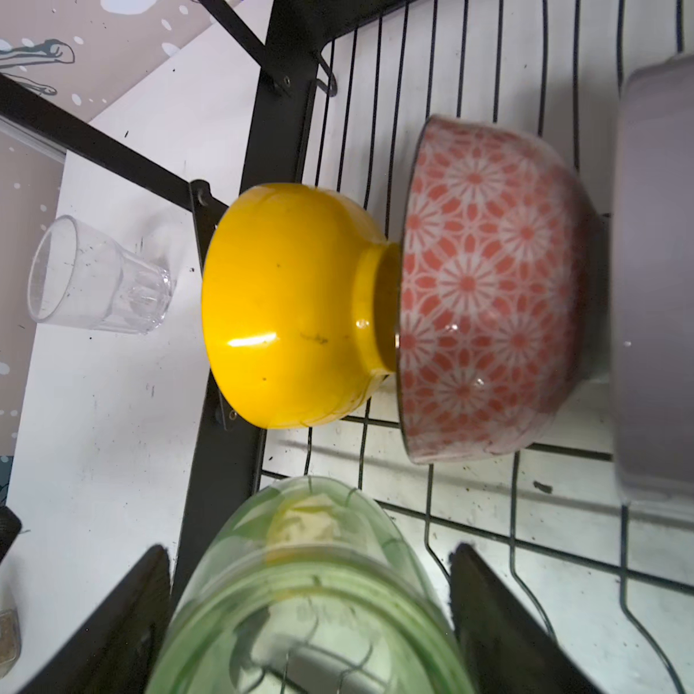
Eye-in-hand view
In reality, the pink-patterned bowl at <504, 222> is 4.6 cm wide.
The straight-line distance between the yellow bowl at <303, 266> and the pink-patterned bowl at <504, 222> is 6.8 cm.
